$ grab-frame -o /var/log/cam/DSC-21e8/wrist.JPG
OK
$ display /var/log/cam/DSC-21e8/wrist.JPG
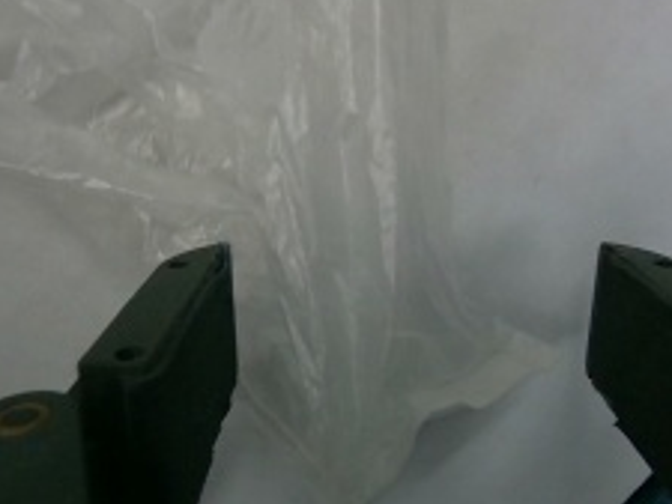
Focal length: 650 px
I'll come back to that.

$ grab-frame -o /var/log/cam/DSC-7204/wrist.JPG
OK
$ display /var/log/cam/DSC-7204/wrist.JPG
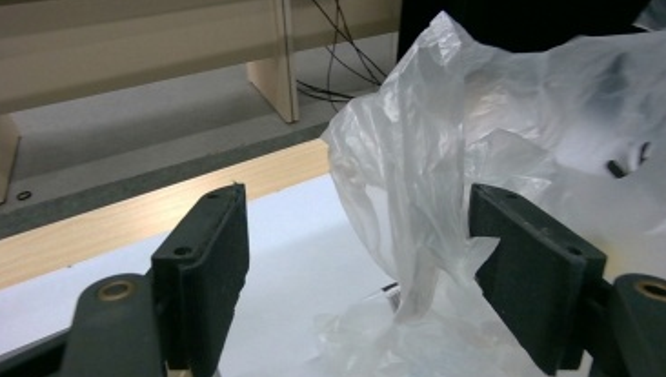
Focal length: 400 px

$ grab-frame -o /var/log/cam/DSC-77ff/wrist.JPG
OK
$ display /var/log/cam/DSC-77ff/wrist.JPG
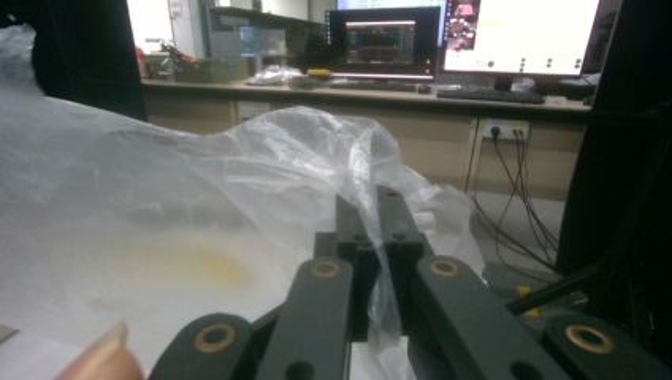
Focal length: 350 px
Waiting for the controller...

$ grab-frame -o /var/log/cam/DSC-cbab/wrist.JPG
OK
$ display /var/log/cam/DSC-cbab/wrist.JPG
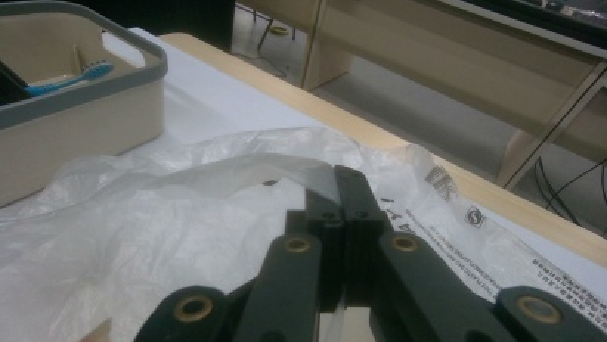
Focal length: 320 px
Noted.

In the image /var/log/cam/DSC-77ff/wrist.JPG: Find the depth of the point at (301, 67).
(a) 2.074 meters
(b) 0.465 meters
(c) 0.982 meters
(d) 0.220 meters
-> (a) 2.074 meters
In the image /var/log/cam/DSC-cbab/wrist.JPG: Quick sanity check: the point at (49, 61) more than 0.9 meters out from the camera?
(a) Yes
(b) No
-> (b) No
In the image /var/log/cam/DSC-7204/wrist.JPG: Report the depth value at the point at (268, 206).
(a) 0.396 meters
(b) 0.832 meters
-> (a) 0.396 meters
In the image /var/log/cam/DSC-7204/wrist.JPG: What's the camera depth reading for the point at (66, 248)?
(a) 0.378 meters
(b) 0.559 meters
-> (a) 0.378 meters
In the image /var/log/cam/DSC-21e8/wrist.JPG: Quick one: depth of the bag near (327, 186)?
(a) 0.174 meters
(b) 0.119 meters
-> (b) 0.119 meters
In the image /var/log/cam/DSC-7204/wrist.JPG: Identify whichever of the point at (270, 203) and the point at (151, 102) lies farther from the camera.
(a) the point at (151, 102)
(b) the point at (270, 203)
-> (a) the point at (151, 102)
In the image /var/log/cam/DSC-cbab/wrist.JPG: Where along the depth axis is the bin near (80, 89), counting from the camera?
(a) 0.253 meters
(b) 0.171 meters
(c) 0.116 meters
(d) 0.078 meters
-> (a) 0.253 meters
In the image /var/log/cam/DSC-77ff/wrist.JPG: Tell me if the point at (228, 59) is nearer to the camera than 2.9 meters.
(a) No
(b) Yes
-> (b) Yes
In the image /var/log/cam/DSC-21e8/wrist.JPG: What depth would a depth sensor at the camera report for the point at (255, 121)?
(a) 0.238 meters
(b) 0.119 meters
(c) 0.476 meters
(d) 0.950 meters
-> (b) 0.119 meters
